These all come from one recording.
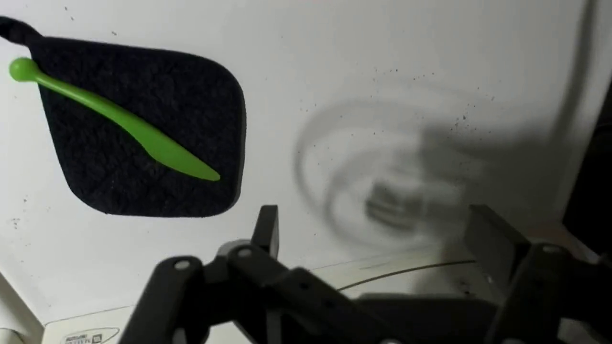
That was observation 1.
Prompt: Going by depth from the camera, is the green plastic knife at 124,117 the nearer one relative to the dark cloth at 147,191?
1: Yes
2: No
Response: 1: Yes

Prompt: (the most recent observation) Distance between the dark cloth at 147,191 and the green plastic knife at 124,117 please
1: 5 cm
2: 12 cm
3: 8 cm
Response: 3: 8 cm

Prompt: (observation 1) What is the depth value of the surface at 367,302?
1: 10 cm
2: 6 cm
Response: 1: 10 cm

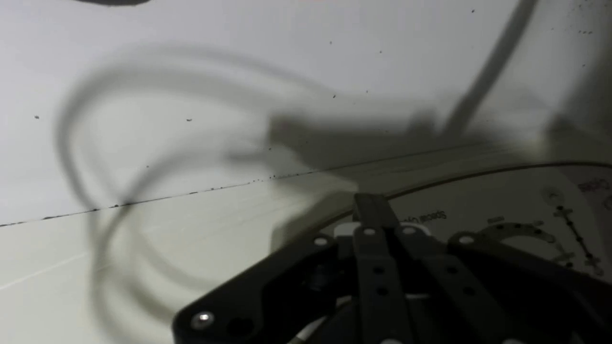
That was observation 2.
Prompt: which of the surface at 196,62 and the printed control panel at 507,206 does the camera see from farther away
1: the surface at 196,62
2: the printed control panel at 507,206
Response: 2: the printed control panel at 507,206

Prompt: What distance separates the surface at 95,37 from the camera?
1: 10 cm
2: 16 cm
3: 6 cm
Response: 2: 16 cm

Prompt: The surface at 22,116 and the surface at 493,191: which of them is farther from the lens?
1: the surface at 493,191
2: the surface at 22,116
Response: 1: the surface at 493,191

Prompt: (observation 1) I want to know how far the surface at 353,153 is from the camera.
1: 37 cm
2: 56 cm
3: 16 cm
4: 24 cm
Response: 1: 37 cm

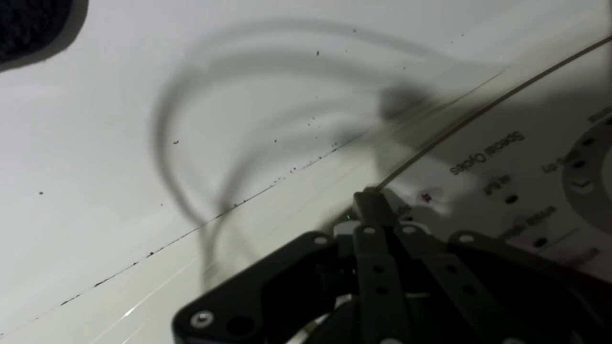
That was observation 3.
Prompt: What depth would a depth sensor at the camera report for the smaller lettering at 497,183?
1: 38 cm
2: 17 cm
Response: 2: 17 cm

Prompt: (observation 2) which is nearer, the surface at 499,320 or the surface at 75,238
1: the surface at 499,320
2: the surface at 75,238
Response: 1: the surface at 499,320

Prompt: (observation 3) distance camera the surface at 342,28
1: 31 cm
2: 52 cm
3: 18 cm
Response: 3: 18 cm

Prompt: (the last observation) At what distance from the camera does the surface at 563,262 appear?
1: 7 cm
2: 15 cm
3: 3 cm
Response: 2: 15 cm

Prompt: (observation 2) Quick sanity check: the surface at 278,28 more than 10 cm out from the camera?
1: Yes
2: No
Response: 1: Yes

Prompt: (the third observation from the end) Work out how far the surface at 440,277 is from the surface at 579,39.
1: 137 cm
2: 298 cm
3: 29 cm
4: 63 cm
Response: 3: 29 cm

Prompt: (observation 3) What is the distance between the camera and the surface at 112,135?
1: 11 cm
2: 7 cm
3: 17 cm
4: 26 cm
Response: 3: 17 cm

